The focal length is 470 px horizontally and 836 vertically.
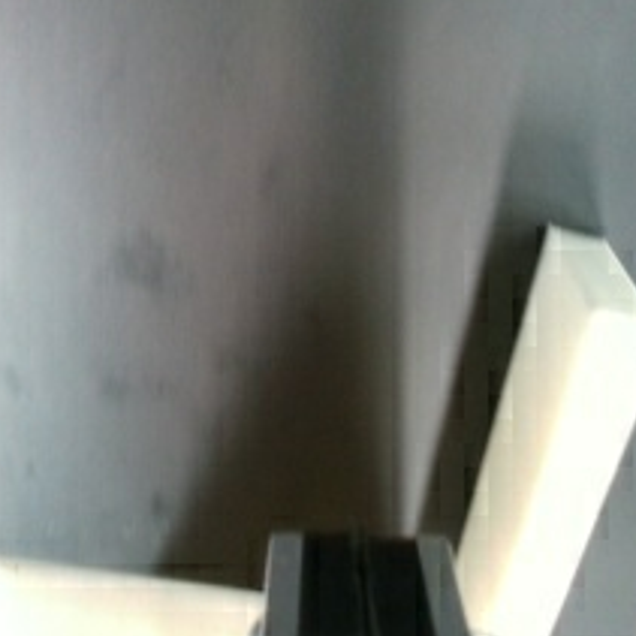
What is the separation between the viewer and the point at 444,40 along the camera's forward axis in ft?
0.428

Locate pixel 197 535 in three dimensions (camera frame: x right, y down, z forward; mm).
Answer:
(-47, 48, 186)

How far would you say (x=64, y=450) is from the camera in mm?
171

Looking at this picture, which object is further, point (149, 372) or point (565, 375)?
point (149, 372)

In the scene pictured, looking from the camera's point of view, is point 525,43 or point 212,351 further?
point 212,351

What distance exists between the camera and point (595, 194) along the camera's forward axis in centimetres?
14.7

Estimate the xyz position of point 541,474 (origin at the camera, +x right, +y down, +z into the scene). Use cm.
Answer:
(6.8, 2.7, 14.5)

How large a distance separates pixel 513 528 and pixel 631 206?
6.8 cm

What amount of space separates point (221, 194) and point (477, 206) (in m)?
0.078

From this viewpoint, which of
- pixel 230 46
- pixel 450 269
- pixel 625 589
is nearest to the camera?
pixel 230 46

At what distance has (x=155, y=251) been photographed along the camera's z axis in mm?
148

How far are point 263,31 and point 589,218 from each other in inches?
4.14

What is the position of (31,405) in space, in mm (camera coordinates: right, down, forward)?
(-98, 17, 164)

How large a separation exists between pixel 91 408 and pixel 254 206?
0.073 metres

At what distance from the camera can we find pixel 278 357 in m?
0.162

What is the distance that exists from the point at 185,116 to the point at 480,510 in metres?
0.130

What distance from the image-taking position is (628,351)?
12.9 cm

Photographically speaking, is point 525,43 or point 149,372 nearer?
point 525,43

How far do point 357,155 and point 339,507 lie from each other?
8.2 centimetres

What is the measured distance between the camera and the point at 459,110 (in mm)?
137

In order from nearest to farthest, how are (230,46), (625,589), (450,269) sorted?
(230,46)
(450,269)
(625,589)

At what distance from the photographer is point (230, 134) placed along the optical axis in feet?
0.449

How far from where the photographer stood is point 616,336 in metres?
0.127
